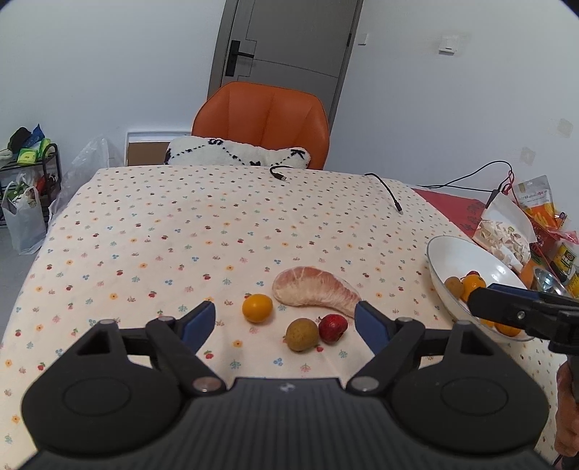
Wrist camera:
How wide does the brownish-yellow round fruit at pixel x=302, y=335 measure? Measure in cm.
Around 2.6cm, I'd say.
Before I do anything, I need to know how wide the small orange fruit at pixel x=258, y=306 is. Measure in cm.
About 2.5cm.
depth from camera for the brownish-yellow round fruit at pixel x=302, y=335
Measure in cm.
19.1cm.
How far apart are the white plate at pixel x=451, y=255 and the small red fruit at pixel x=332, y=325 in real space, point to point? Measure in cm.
I get 25.1cm.
